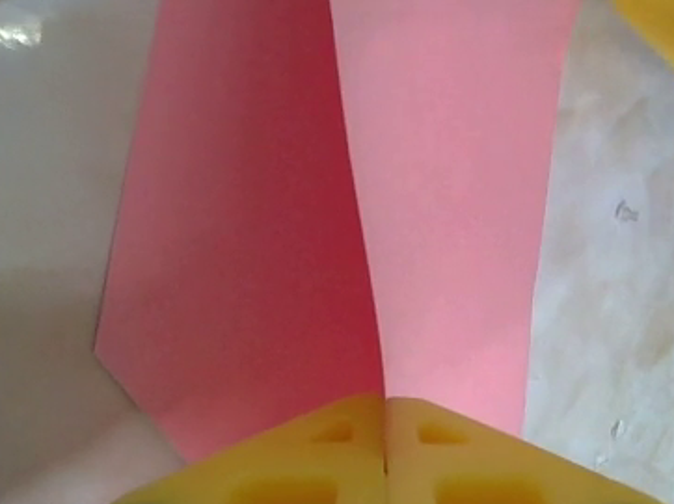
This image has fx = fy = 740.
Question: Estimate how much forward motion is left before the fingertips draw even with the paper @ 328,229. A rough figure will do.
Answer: 3cm

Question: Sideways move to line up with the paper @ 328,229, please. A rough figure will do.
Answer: Left by 1cm

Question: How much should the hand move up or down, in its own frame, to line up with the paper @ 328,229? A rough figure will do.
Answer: Up by 1cm

